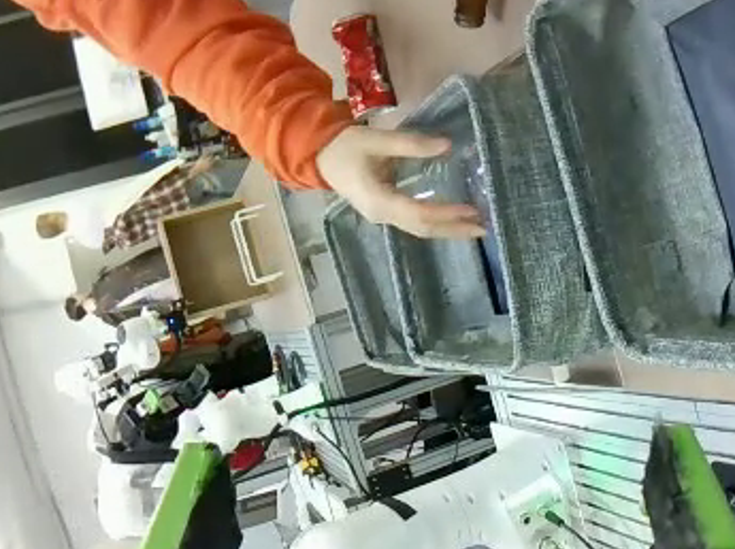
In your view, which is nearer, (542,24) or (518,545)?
(542,24)

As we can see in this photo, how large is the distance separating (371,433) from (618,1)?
7.634 ft

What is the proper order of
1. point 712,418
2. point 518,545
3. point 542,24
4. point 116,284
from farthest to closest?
point 116,284 > point 518,545 > point 712,418 > point 542,24

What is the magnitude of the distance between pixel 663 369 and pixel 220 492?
0.481 meters

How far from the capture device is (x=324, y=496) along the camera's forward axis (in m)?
2.630

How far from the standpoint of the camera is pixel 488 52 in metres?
0.667

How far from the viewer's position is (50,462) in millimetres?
5479

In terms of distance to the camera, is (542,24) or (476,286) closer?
(542,24)

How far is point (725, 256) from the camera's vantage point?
17.22 inches

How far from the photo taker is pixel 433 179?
785 mm

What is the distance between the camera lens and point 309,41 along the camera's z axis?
117.4 centimetres

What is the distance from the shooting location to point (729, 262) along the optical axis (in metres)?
0.437

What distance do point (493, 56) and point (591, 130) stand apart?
0.767ft

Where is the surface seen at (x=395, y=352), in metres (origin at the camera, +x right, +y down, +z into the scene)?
(0.038, 0.109, 1.076)

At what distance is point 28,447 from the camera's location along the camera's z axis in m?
5.239

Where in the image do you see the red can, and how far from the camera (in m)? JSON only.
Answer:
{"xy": [363, 60], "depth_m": 0.891}

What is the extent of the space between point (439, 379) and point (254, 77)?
2.088 meters

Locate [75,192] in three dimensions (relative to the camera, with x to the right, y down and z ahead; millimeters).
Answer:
(-2205, -602, 5533)
